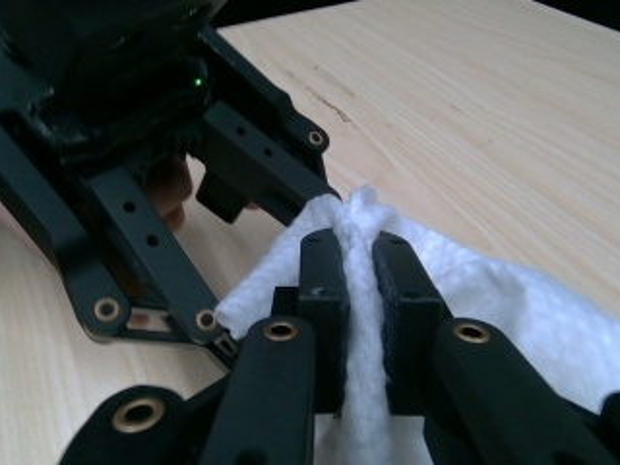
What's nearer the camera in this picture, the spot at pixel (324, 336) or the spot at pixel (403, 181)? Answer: The spot at pixel (324, 336), it seems.
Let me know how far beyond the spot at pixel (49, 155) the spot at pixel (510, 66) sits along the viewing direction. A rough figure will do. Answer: The spot at pixel (510, 66) is 10 inches farther back.
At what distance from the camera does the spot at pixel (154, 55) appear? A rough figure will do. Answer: 4 inches from the camera.
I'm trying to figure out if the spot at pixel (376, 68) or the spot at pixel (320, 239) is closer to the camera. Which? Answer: The spot at pixel (320, 239) is nearer.
